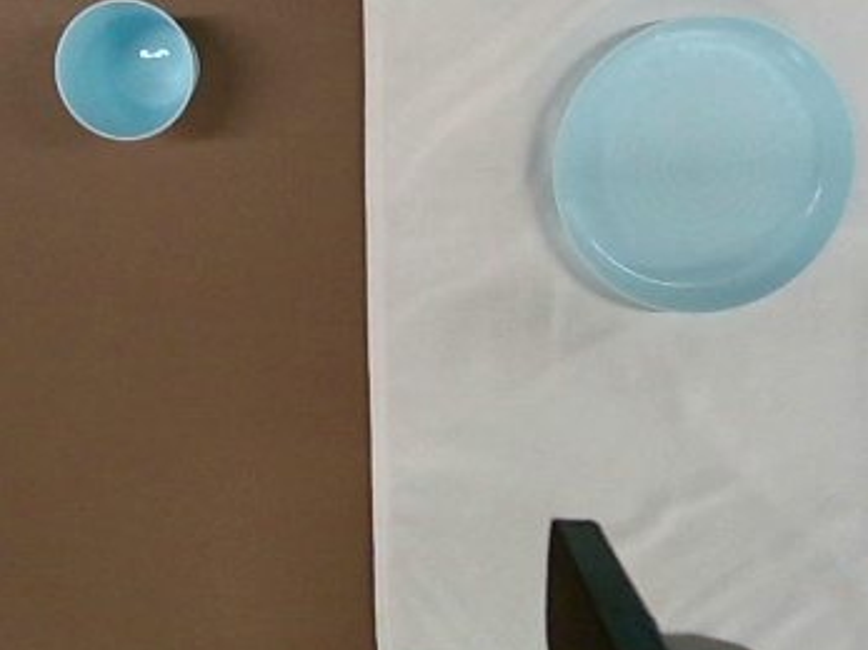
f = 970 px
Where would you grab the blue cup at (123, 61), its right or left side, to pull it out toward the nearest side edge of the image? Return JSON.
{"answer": "left"}
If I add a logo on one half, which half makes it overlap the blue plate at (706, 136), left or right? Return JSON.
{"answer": "right"}
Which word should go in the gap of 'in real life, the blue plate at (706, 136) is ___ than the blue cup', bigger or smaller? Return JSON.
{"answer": "bigger"}
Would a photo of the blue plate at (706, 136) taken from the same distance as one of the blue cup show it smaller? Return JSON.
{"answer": "no"}
